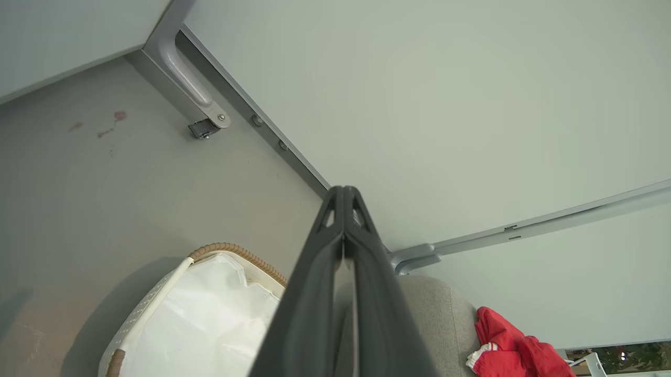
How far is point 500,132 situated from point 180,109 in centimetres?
73.1

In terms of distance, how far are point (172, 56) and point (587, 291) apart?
1.467 meters

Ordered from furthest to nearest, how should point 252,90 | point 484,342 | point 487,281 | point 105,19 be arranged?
point 487,281
point 252,90
point 484,342
point 105,19

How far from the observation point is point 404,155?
2.209ft

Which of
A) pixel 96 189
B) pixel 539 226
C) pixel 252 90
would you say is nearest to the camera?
pixel 96 189

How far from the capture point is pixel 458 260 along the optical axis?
3.007 feet

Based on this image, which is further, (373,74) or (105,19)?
(373,74)

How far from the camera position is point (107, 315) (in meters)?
0.350

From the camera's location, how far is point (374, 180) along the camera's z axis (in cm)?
74.7

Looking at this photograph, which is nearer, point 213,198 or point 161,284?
point 161,284

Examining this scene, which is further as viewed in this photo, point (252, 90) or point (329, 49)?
point (252, 90)

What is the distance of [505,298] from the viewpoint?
101.2 centimetres

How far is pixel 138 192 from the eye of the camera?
0.441 meters

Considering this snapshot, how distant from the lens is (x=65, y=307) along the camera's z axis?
0.318 metres

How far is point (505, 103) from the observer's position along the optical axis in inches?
21.20

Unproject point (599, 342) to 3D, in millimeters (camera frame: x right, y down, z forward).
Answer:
(1214, 753, 1086)

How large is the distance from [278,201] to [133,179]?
334mm

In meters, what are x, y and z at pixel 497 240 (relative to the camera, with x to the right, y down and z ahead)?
(0.525, 0.198, 0.820)

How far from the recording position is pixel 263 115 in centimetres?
67.3

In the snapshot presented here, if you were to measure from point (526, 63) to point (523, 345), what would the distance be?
0.555m

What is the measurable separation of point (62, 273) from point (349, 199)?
46.6cm

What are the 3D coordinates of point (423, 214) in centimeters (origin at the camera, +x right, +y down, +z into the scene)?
(27.5, 11.0, 80.3)

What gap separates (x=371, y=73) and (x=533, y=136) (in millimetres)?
399
